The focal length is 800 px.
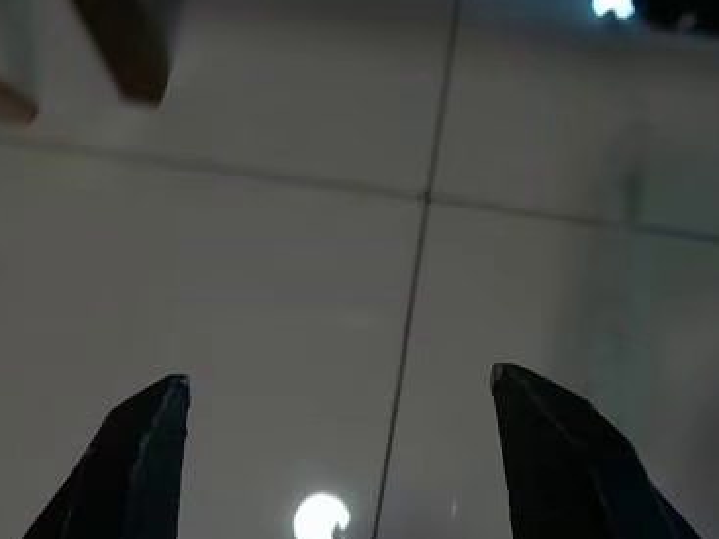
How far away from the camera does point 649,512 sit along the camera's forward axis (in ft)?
0.263

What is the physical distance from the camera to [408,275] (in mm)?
769

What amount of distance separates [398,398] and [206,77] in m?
0.402

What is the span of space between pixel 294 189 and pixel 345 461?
0.905 feet

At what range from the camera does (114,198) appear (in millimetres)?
819

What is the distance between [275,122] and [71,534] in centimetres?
78.3

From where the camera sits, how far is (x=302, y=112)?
0.839 metres

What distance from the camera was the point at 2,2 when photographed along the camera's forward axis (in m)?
0.903

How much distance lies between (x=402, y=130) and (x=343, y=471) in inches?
13.67

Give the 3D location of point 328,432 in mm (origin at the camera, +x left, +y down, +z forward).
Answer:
(29, 146, 718)

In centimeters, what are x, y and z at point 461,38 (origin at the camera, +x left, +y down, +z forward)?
(-10.6, -24.4, 86.7)

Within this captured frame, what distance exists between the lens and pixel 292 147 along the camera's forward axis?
825 millimetres

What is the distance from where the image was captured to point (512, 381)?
0.108 metres

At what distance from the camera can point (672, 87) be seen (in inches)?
33.79

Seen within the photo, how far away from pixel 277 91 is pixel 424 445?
39.8 centimetres

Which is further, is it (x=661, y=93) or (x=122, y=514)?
(x=661, y=93)

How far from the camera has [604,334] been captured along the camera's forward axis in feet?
2.459

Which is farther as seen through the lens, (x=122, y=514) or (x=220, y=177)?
(x=220, y=177)

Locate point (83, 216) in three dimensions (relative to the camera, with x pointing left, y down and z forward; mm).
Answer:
(288, -56, 815)

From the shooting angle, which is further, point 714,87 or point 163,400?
point 714,87

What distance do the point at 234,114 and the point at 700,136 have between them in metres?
0.474
